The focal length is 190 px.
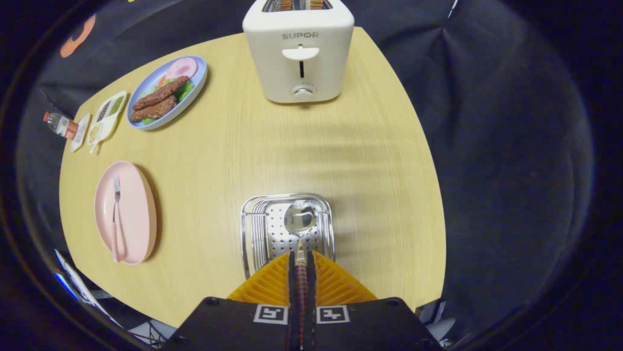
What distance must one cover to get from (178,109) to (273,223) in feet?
0.908

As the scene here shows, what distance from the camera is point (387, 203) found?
25.8cm

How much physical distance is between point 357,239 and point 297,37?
296 mm

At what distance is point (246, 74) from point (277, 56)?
0.159 m

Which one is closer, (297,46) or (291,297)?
(291,297)

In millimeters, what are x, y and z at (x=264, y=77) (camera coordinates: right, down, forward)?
(-66, -157, 233)

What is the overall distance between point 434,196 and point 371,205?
0.110 metres

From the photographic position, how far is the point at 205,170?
0.870 feet

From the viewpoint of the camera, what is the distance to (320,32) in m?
0.154

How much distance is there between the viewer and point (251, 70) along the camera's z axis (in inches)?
12.20

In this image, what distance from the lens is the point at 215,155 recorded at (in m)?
0.271

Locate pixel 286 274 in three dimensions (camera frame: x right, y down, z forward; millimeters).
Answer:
(-15, 71, 107)

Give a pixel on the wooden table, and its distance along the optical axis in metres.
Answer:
[231,142], 0.276 metres

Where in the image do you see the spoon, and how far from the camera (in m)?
(300, 221), 0.243 m

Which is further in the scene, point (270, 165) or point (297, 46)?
point (270, 165)

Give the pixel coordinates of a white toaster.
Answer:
[298,52]

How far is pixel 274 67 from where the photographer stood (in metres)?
0.207

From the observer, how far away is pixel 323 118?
11.33 inches

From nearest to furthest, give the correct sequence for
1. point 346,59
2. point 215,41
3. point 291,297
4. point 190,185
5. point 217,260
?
point 291,297 < point 346,59 < point 217,260 < point 190,185 < point 215,41

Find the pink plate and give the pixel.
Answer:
(132, 215)

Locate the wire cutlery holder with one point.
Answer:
(255, 233)

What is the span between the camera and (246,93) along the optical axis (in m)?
0.297

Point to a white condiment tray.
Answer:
(105, 115)
